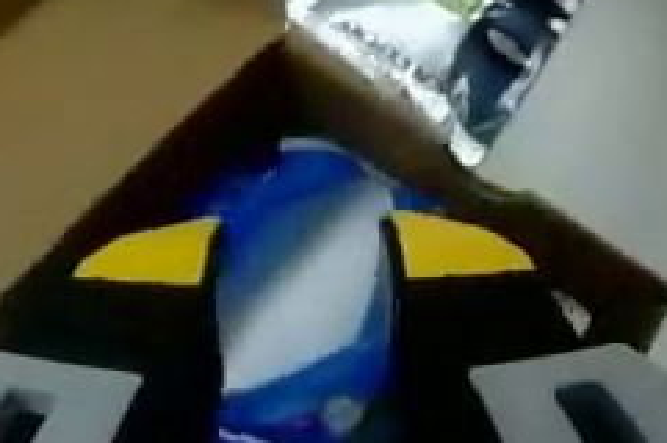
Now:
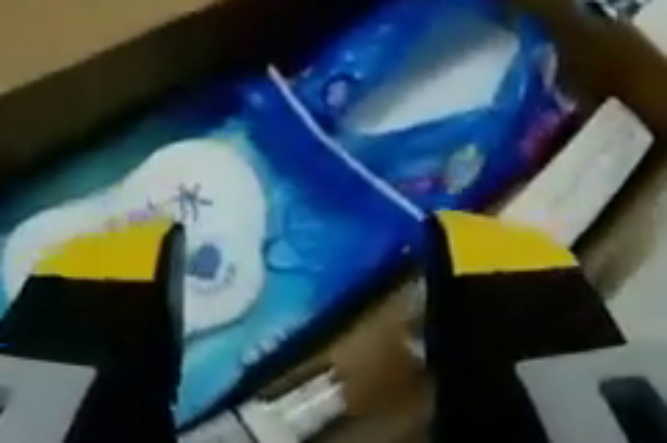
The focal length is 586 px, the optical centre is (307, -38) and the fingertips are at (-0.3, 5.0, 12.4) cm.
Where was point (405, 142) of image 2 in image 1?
[272, 395]
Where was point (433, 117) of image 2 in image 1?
[297, 364]
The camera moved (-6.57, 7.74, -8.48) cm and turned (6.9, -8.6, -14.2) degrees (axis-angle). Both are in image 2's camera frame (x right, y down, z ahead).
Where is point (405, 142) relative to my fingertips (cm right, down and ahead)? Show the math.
Match in image 1: (272, 395)
Lens distortion: too large to triangulate
Depth by eye ≈ 21.9 cm
Right of the camera ≈ 3.8 cm
Down from the camera ≈ 7.0 cm
Offset = (right, down, depth) - fingertips = (3.8, 7.0, 21.9) - (-0.3, 5.0, 12.4) = (4.1, 2.0, 9.5) cm
Would closing now pinch that exact spot? no
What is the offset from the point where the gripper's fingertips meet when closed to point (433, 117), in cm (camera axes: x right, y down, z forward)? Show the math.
Match in image 1: (297, 364)
Lens distortion: too large to triangulate
Depth by eye ≈ 22.5 cm
Right of the camera ≈ 5.0 cm
Down from the camera ≈ 6.2 cm
Offset = (right, down, depth) - fingertips = (5.0, 6.2, 22.5) - (-0.3, 5.0, 12.4) = (5.3, 1.2, 10.1) cm
Would closing now pinch that exact spot? no
